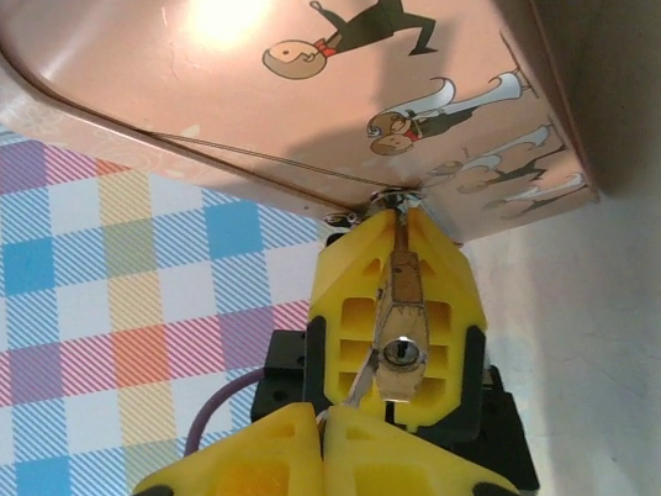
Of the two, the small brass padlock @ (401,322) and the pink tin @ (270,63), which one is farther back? the small brass padlock
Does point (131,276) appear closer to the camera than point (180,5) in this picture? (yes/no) no
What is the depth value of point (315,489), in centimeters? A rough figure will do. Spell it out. six centimetres
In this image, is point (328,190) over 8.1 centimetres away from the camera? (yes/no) yes
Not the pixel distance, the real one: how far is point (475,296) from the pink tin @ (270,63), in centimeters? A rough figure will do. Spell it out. nine centimetres
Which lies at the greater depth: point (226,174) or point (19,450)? point (19,450)
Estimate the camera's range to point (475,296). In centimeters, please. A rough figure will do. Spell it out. fifteen centimetres
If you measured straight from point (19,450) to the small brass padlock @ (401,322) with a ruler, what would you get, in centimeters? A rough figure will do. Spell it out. eighty-six centimetres
